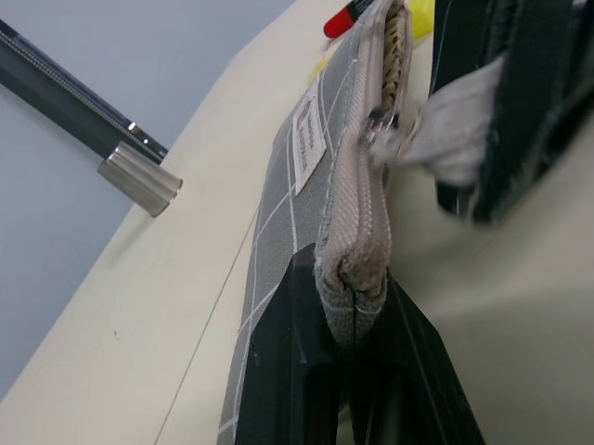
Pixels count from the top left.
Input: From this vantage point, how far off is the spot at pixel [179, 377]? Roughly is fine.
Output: Looks like 21 centimeters.
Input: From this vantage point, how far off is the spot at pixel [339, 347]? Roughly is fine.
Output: Looks like 6 centimeters.
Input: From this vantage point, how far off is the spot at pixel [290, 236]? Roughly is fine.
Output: Looks like 14 centimeters.
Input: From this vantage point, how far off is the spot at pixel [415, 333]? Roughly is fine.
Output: Looks like 6 centimeters.
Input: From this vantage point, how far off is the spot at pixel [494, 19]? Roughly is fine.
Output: Looks like 6 centimeters.
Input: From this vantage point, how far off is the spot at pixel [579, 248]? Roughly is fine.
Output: Looks like 9 centimeters.
